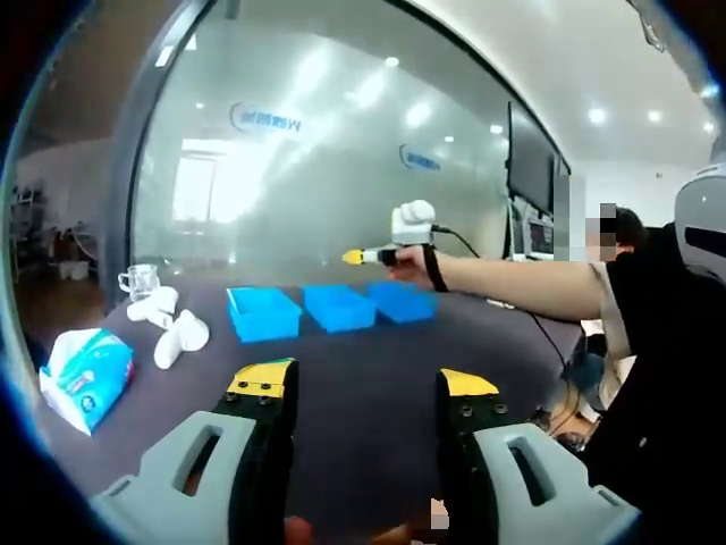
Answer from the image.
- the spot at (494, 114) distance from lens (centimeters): 123.2
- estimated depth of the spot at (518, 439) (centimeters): 4.9
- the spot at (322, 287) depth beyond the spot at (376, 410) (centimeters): 34.0
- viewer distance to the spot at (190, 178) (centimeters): 52.4
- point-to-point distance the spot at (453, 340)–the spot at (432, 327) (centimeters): 7.3
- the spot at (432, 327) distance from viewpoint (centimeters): 51.9
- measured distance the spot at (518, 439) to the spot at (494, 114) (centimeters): 175.6
